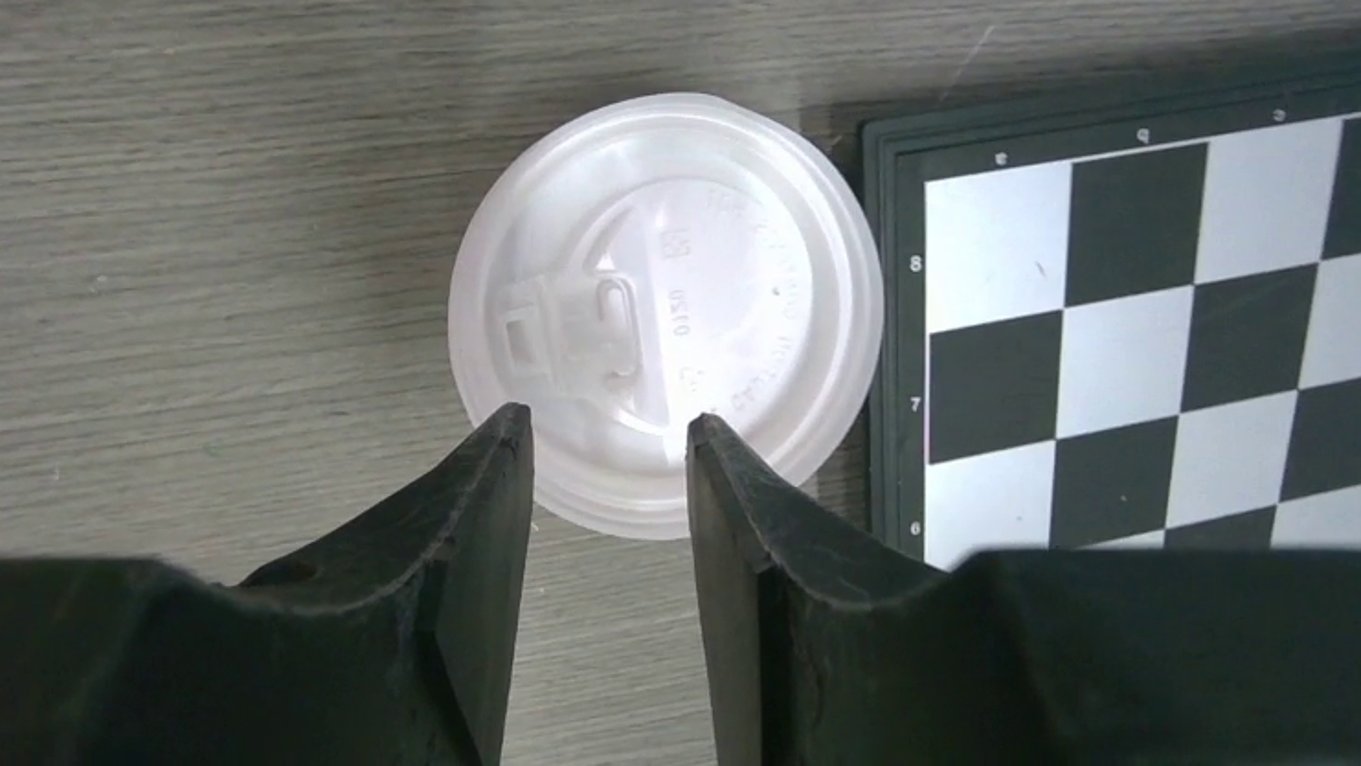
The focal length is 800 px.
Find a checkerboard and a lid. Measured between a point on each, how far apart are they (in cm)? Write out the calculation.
Checkerboard: pixel (1150, 360), depth ≈ 20.0 cm
Lid: pixel (669, 280), depth ≈ 17.0 cm
Difference in the image plane ≈ 12.5 cm
Depth difference = 20.0 - 17.0 = 3.0 cm
Straight-line distance = √(difference in the image plane² + depth difference²) = √(12.5² + 3.0²) = 12.9 cm
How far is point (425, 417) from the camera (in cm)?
19.3
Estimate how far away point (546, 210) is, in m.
0.162
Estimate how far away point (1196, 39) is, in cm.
19.7
